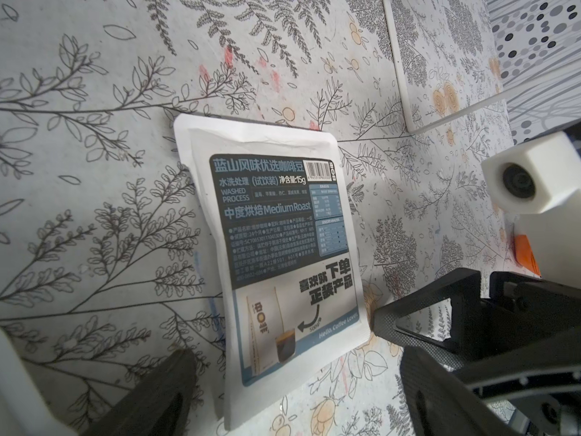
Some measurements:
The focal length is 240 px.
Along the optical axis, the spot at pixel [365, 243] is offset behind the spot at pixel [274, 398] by 6.1cm.
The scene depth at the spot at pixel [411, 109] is 23.9cm.
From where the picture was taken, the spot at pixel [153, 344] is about 9.4cm away.
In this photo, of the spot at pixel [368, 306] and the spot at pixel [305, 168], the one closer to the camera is the spot at pixel [305, 168].
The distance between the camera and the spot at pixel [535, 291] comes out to 13.1cm.
